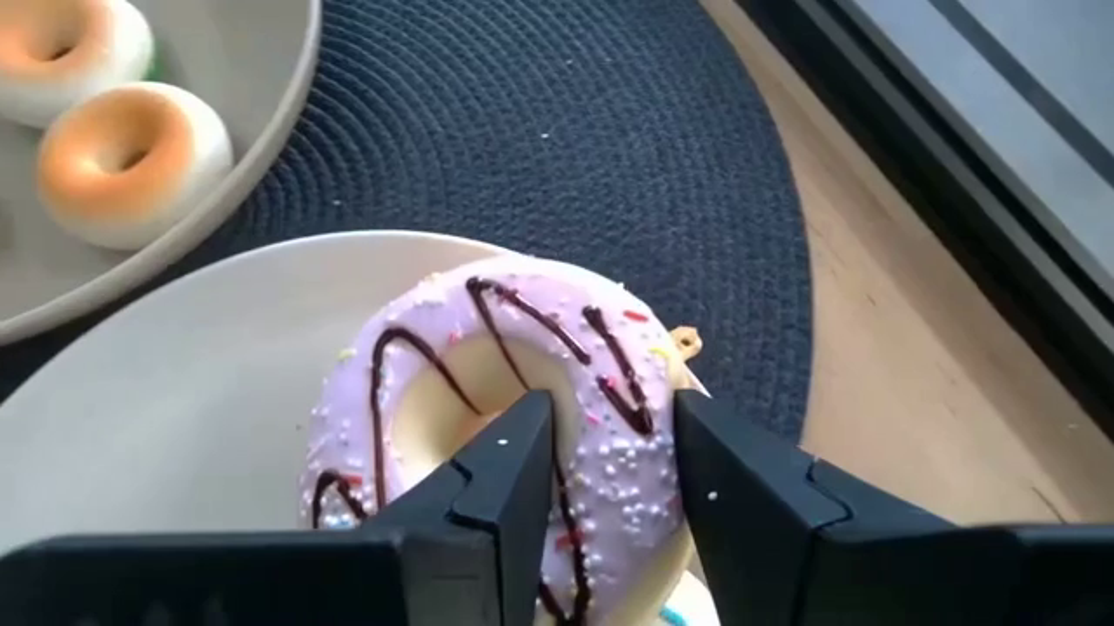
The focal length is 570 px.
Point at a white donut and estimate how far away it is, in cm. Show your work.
Location: (136, 148)
Edge pixels: (62, 227), (194, 96)
Size in the image = √((194 - 62)² + (227 - 96)²) = 186 px
Physical size ≈ 4.9 cm
Distance from the camera = focal length × physical size / size in the image = 570 × 4.9 / 186 = 15.0 cm
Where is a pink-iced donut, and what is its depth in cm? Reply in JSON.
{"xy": [509, 324], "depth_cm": 10.7}
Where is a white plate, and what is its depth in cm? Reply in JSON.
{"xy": [152, 437], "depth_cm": 14.5}
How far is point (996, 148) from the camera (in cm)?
19.2
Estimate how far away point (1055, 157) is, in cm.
19.4
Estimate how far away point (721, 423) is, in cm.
8.8
